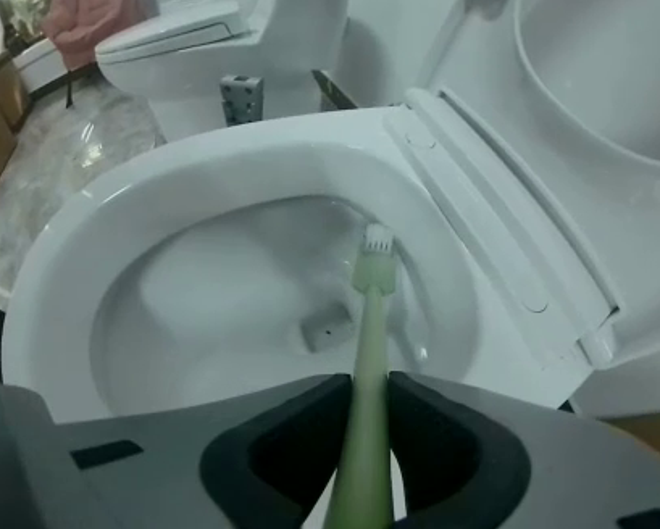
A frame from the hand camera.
A string stretched from the spot at pixel (330, 445) to the toilet brush at pixel (365, 331) would measure 2.7 in.
The toilet brush at pixel (365, 331) is at a depth of 5.5 in.
From the camera's viewpoint, the closer of the spot at pixel (501, 92) and the spot at pixel (289, 321) is the spot at pixel (501, 92).
Along the camera's viewing axis, the spot at pixel (549, 170) is 5.8 in out.
As far as I can tell, the spot at pixel (492, 160) is 7.6 in from the camera.
